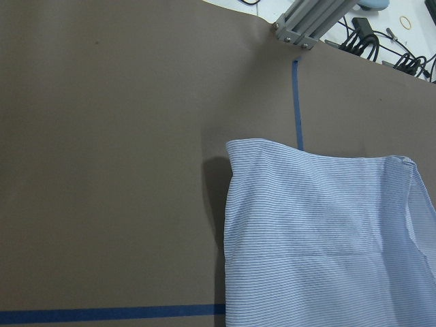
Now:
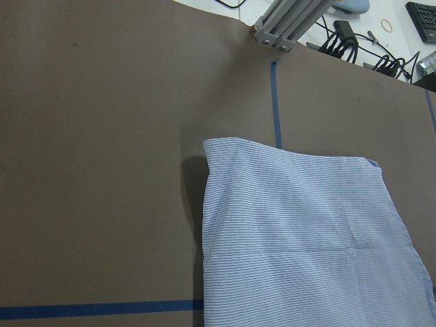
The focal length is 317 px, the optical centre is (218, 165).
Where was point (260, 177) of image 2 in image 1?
[284, 179]
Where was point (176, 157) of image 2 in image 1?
[197, 158]
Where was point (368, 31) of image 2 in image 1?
[387, 28]
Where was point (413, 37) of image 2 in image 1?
[433, 35]
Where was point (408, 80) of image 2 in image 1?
[427, 79]
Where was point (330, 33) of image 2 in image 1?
[350, 30]
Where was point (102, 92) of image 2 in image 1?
[124, 92]
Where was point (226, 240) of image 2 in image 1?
[249, 243]
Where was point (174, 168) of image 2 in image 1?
[196, 169]
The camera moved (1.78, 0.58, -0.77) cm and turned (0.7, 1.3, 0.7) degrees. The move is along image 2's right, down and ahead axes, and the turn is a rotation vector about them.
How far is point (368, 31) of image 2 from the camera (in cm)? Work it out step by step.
Same point in image 1: (387, 28)
Lens distortion: small
With the camera's turn undone = (387, 28) rotated by (-0.7, -1.3, -0.7) degrees = (375, 32)
Parallax in x = 375 - 368 = 7 px, too small to triangulate
Depth by eye ≈ 85.1 cm
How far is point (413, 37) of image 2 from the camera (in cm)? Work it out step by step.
Same point in image 1: (433, 35)
Lens distortion: small
With the camera's turn undone = (433, 35) rotated by (-0.7, -1.3, -0.7) degrees = (420, 39)
Parallax in x = 420 - 413 = 7 px, too small to triangulate
Depth by eye ≈ 94.9 cm
